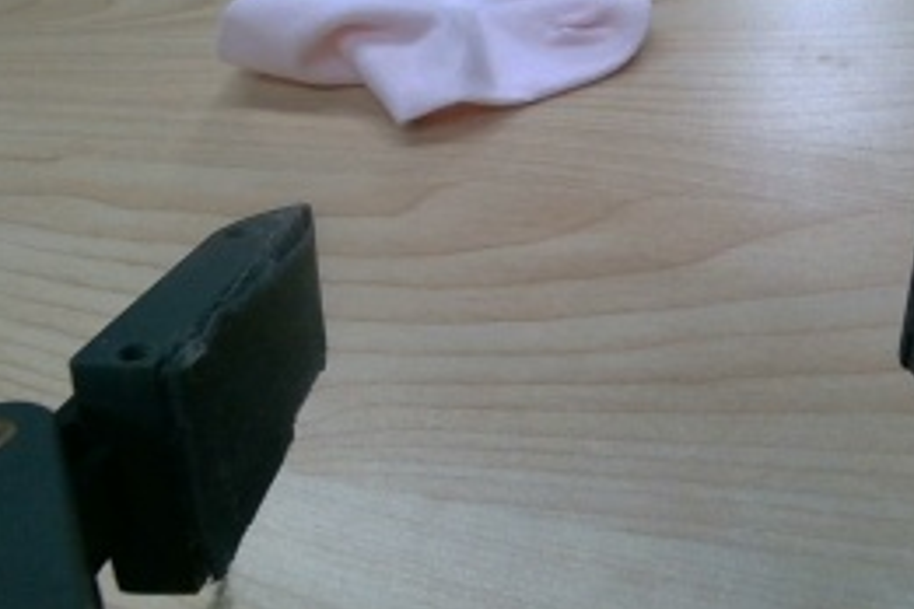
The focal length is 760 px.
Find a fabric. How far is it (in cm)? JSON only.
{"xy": [488, 33], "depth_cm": 24.7}
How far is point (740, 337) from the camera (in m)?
0.164
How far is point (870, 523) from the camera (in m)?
0.134
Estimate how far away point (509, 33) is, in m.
0.247
